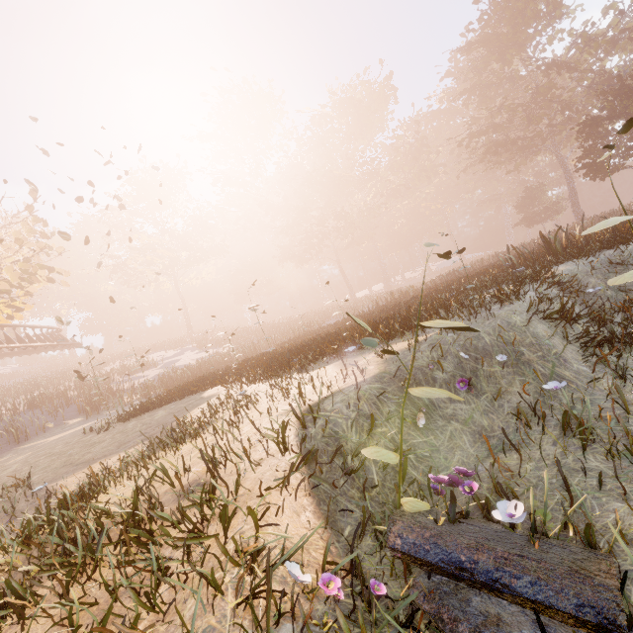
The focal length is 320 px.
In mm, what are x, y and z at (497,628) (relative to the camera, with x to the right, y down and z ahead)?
(814, 1400, 1420)

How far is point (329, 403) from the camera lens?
152 inches

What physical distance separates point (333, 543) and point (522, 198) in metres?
51.1

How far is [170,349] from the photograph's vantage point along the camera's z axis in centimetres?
4319

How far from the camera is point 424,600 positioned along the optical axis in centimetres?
172

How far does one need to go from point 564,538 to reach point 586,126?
2956 centimetres

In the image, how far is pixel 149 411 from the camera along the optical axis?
1156 centimetres

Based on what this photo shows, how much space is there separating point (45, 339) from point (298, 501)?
3108cm

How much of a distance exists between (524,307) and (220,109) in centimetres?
5904

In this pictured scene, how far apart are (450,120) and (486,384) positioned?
64723 mm

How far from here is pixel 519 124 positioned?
3350 centimetres

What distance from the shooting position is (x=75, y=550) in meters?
2.81

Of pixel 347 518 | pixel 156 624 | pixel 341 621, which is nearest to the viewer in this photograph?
pixel 341 621

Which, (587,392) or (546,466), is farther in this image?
(587,392)

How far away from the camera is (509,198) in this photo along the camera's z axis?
56844 millimetres

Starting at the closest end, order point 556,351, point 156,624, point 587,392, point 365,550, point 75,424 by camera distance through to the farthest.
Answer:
1. point 156,624
2. point 365,550
3. point 587,392
4. point 556,351
5. point 75,424

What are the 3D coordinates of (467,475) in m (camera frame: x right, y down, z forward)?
(1.09, 1.15, 2.29)

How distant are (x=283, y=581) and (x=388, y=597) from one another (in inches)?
28.1

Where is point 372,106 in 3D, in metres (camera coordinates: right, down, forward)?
(9.15, -34.41, 51.81)

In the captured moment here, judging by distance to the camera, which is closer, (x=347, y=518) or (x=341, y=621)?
(x=341, y=621)

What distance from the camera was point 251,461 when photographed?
10.2 ft

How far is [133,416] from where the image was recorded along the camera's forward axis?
1145cm

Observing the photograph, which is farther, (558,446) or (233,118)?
(233,118)
